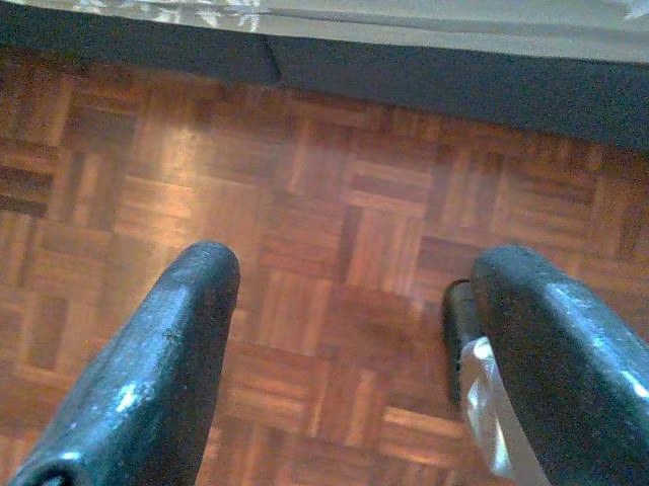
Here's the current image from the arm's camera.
Estimate how far from the lens the spot at pixel (446, 263) is.
A. 4808 mm B. 664 mm C. 1285 mm D. 2485 mm
Answer: B. 664 mm
How far does the spot at pixel (415, 174) sit from the spot at pixel (305, 200)?
A. 298 mm B. 187 mm
Answer: B. 187 mm
Looking at this photo, what's the depth of the spot at pixel (553, 400)?
A. 211 mm B. 71 mm C. 122 mm
Answer: B. 71 mm
